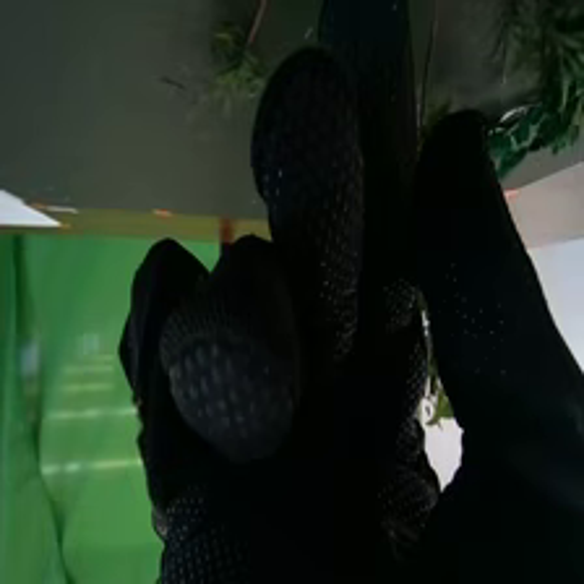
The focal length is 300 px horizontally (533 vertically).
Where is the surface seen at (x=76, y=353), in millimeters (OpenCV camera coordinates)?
(-852, 140, 1142)

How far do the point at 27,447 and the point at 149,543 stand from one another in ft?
1.61

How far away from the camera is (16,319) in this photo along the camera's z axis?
1.09 m

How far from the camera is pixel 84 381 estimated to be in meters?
1.15

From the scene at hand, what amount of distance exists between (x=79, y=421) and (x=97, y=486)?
162 millimetres

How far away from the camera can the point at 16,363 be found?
3.576 ft

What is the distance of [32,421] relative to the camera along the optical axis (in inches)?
43.35

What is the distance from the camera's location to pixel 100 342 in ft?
3.81

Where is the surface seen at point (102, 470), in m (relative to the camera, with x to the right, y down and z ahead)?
(-0.762, 0.404, 1.159)

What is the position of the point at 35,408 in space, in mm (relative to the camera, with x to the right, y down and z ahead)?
(-982, 252, 1104)

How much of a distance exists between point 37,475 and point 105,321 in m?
0.40

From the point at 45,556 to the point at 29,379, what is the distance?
1.261 ft

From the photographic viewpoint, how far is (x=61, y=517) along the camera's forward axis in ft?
3.69

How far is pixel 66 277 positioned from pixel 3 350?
0.25 m

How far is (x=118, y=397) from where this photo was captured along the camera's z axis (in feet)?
3.85

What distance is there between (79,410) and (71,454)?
99 mm

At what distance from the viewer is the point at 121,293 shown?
1.18 meters

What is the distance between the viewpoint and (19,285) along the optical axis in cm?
110.0
